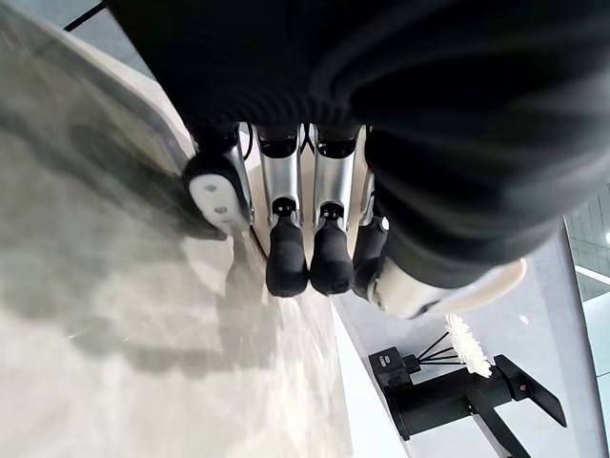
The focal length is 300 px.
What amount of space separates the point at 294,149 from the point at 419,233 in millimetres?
70

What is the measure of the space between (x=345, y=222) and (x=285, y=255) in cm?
3.3

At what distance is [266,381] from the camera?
104 mm

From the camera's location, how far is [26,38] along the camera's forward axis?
61mm

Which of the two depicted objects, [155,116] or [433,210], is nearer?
[433,210]

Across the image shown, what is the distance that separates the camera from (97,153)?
0.069m

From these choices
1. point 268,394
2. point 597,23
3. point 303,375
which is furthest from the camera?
point 303,375

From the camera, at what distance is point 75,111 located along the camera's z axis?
67 millimetres

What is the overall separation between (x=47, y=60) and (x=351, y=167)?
0.092 metres

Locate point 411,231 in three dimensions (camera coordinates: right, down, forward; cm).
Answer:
(2.2, -0.4, 6.4)

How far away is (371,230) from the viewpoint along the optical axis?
0.131m

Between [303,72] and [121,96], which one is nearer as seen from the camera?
[303,72]

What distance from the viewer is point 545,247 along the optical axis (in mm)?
416

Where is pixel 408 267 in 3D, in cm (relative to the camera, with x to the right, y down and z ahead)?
(2.5, 0.5, 7.6)

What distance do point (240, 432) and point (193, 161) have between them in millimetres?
75

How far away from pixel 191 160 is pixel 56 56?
0.036 meters

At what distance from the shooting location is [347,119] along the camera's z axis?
0.210 ft

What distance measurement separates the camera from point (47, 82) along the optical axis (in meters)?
0.062

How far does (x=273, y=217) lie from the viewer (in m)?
0.132

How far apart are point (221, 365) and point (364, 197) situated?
89mm

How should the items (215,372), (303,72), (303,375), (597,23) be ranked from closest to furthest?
(597,23)
(303,72)
(215,372)
(303,375)

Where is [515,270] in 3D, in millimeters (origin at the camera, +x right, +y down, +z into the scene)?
(78, 8, 114)
